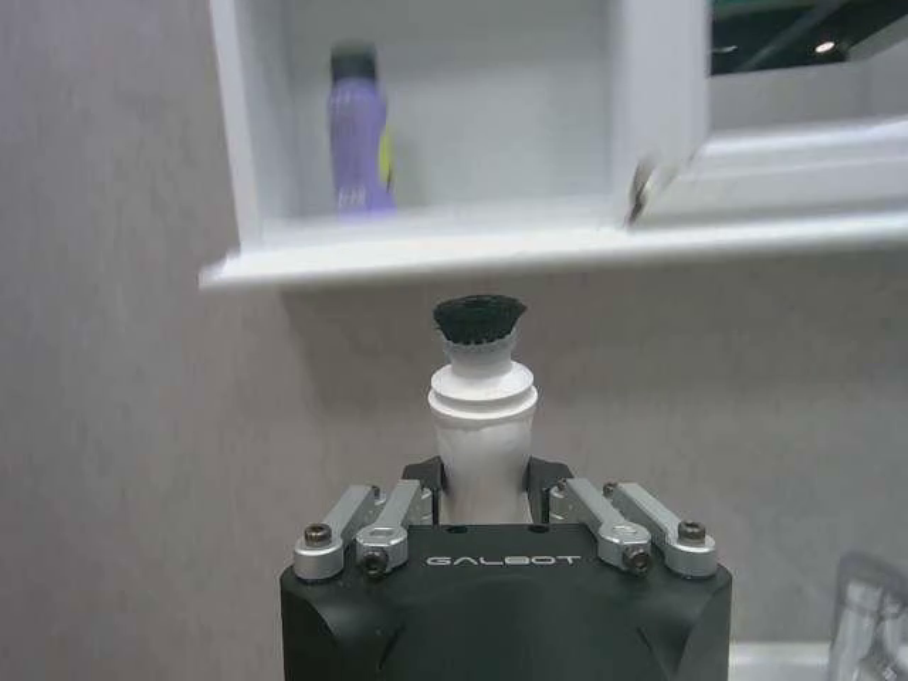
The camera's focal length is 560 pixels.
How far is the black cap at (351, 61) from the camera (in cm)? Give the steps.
Actual size ≈ 3.0 cm
Edge pixels: (330, 62), (374, 61)
Apparent size = √((374 - 330)² + (62 - 61)²) = 44 px
Distance = focal length · actual size / apparent size = 560 · 3.0 / 44 = 38.2 cm
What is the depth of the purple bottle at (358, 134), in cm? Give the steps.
Actual size ≈ 11.5 cm
Edge pixels: (352, 44), (365, 212)
Apparent size = √((365 - 352)² + (212 - 44)²) = 169 px
Distance = focal length · actual size / apparent size = 560 · 11.5 / 169 = 38.1 cm
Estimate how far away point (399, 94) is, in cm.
45.3
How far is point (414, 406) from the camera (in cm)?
50.0
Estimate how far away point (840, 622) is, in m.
0.416
